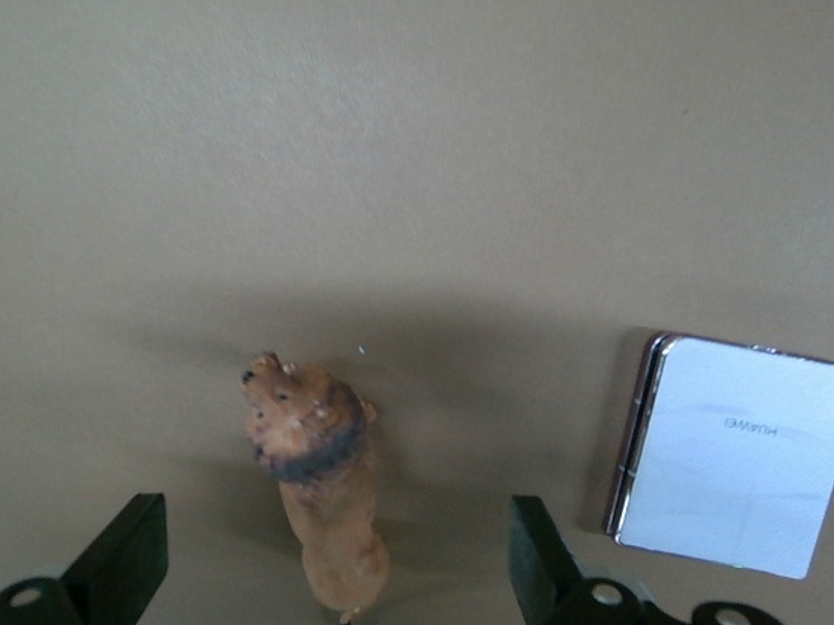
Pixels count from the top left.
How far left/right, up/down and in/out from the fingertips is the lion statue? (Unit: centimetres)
Left: 0.6 centimeters, up: 0.4 centimeters, forward: 0.6 centimeters
